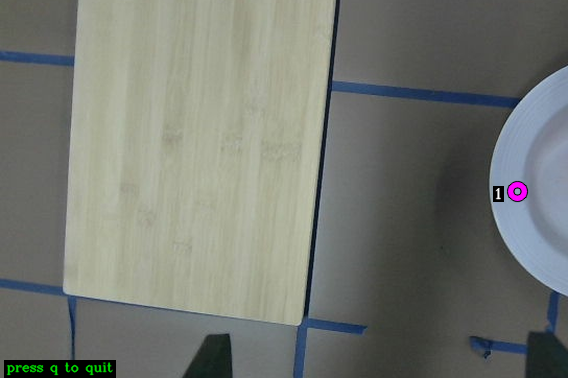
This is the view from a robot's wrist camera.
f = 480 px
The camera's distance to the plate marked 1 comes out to 434 millimetres.
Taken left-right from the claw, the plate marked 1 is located 147 millimetres to the right.
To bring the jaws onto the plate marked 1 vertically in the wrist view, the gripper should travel 9 millimetres up.
